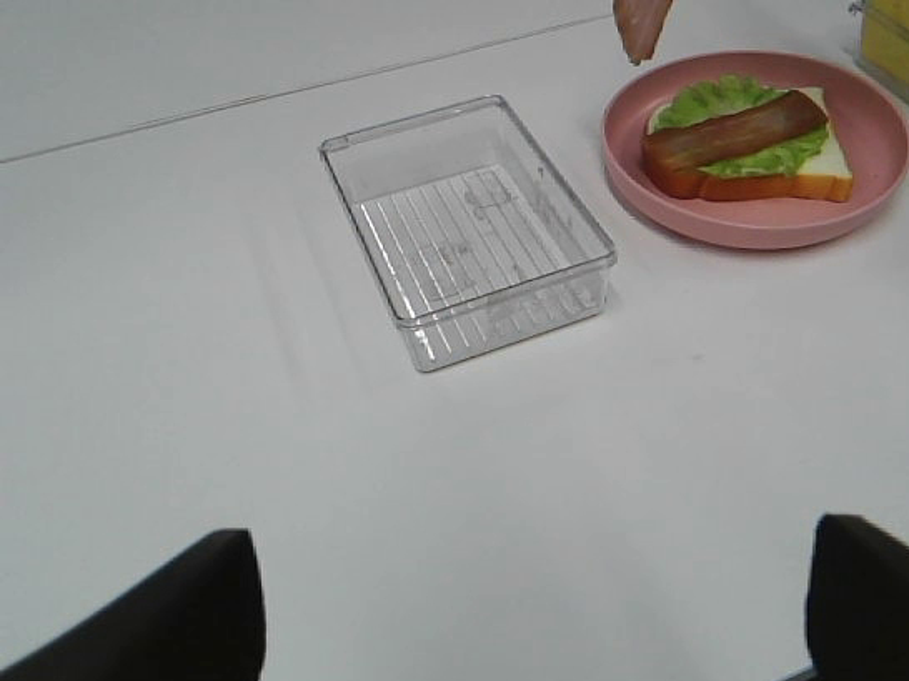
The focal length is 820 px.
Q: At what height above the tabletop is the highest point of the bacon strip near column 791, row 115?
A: 1.5 inches
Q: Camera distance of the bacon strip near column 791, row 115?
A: 22.4 inches
